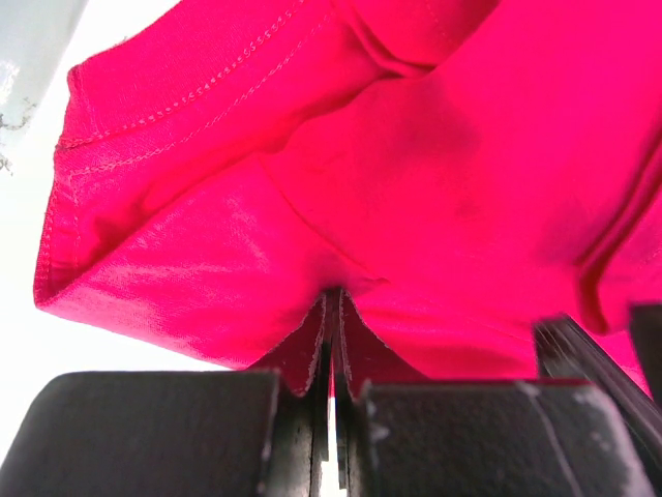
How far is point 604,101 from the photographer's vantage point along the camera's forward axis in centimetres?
10.6

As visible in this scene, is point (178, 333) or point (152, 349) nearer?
point (178, 333)

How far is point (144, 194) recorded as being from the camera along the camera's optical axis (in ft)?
0.387

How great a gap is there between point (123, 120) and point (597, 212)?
0.457 ft

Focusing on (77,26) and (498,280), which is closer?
(77,26)

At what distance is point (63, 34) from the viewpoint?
0.102m

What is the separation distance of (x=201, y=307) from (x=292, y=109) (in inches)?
2.76

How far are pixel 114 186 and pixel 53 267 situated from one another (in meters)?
0.032

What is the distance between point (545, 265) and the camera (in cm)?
13.5

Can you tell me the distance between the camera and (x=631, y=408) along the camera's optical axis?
0.098 m

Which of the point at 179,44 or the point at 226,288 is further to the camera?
the point at 226,288

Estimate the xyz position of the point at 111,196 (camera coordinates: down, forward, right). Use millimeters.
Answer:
(-16, 117, -66)

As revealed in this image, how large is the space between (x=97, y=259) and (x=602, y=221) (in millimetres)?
157

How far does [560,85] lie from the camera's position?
0.103 metres

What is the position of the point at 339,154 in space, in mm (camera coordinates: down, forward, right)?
(-28, 117, 1)

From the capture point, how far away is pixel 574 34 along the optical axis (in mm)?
97

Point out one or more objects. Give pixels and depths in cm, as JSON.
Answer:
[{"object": "red cloth", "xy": [336, 233], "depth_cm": 12.8}]

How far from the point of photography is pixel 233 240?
4.86 inches
